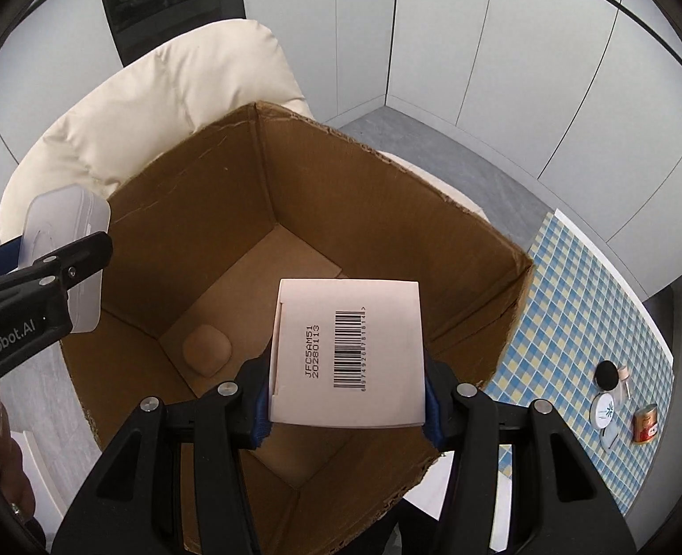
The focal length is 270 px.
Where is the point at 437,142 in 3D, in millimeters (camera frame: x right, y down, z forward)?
(459, -637, 1127)

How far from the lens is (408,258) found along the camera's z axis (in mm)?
250

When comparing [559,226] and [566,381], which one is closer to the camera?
[566,381]

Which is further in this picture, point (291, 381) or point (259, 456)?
point (259, 456)

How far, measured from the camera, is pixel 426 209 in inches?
7.59

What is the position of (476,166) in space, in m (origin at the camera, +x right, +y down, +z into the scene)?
(0.617, -0.501, 1.061)

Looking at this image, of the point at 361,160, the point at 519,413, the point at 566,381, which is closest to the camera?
the point at 519,413

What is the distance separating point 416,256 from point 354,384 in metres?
0.180

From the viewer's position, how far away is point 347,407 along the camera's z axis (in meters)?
0.077

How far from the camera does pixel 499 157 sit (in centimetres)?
101.6

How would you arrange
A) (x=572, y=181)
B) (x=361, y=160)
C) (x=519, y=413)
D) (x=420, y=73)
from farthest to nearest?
(x=420, y=73) → (x=572, y=181) → (x=361, y=160) → (x=519, y=413)

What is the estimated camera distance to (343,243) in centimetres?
31.5

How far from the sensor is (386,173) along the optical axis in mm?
196

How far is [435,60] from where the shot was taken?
0.865 m

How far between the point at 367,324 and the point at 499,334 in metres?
0.103

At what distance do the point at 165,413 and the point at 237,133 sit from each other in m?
0.263

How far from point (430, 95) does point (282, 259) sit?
3.856 ft

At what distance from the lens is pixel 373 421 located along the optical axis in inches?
2.99

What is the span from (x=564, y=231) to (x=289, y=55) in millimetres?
944

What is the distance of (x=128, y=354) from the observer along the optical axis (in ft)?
0.696

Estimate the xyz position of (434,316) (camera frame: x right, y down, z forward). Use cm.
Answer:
(10.5, 4.4, 29.1)

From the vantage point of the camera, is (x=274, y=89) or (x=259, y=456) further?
(x=274, y=89)

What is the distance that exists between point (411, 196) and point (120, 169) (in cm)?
36.1
